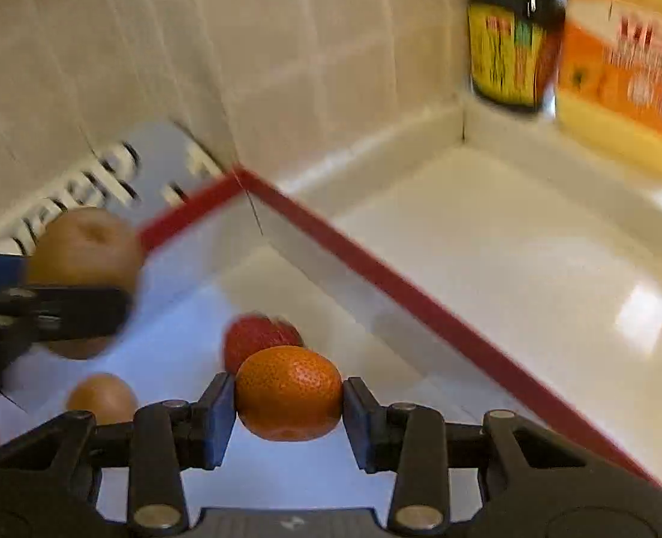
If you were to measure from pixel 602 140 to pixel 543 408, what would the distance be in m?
0.284

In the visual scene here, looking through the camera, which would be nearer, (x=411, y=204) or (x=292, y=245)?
(x=292, y=245)

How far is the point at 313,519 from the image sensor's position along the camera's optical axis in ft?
0.184

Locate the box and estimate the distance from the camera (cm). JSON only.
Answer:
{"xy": [405, 289], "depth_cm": 20.3}

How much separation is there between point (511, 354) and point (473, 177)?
7.36 inches

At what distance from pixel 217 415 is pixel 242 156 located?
23.3 cm

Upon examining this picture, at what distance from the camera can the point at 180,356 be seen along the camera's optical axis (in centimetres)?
26.7

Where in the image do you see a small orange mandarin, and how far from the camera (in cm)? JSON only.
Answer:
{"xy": [289, 393], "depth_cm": 12.3}

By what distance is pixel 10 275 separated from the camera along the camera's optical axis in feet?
0.553

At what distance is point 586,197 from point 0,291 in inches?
16.34

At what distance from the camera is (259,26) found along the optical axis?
254 millimetres

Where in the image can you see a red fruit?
(259, 336)

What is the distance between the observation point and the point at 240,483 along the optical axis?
21.2cm

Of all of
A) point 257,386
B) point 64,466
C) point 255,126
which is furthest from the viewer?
point 255,126

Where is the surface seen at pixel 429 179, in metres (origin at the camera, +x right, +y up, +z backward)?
(0.090, 0.082, -0.399)

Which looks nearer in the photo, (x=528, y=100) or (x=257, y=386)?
(x=257, y=386)

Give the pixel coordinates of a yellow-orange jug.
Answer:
(643, 33)

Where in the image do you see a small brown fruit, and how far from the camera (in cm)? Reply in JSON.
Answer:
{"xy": [103, 396], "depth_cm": 21.2}

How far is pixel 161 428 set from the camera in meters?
0.082

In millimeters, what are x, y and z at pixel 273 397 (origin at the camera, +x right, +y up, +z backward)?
(-16, -36, -123)

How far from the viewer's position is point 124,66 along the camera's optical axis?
1.243 feet

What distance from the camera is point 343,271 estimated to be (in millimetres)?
241
